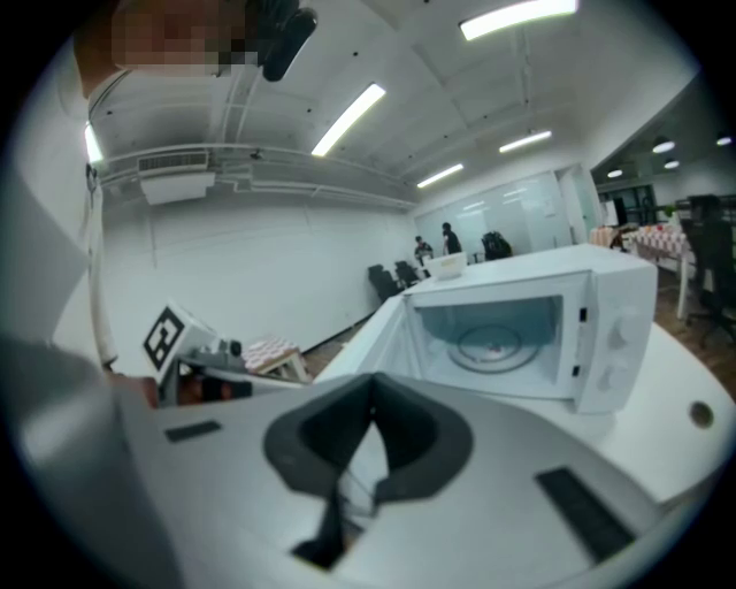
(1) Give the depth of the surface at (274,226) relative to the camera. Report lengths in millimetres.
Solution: 2742 millimetres
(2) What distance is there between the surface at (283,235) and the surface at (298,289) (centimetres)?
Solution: 102.0 centimetres
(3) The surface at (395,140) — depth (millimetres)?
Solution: 3284 millimetres
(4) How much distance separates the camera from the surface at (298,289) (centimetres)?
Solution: 291.9 centimetres
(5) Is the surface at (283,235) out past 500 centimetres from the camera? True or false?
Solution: False
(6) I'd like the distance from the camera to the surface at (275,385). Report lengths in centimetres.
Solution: 12.0 centimetres
